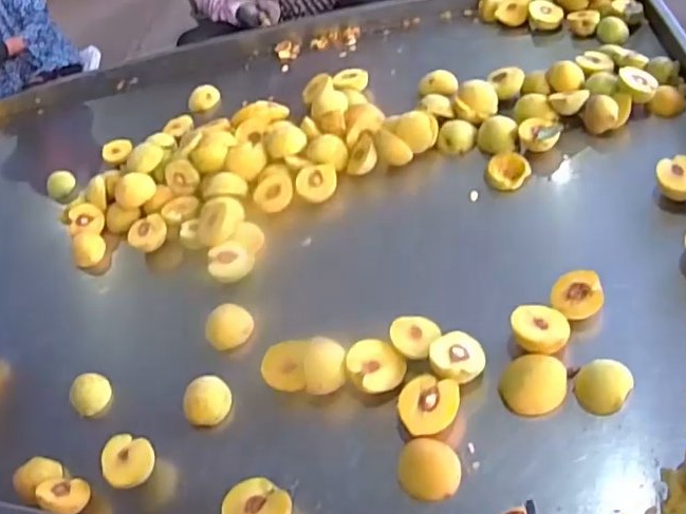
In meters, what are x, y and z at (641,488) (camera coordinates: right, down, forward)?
(0.293, 0.227, 0.557)

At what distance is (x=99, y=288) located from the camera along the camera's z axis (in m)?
0.979

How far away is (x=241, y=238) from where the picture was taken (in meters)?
0.927

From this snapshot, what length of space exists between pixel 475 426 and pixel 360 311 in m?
0.209

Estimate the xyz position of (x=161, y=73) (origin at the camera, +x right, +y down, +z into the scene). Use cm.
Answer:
(-41.8, -42.5, 143.0)

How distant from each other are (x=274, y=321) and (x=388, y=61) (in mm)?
629

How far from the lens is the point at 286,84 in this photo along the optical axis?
1.270m

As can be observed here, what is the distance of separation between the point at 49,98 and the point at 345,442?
1289mm

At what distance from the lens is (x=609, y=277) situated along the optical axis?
0.736m

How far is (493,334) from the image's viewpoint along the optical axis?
71.8 cm

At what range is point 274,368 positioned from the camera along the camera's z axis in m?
0.742

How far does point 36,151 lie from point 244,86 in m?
0.530

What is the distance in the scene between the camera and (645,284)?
71.9 cm

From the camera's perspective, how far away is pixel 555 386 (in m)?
0.646

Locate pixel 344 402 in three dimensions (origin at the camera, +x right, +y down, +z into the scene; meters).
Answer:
(0.003, 0.166, 0.734)

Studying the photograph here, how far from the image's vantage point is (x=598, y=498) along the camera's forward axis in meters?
0.565
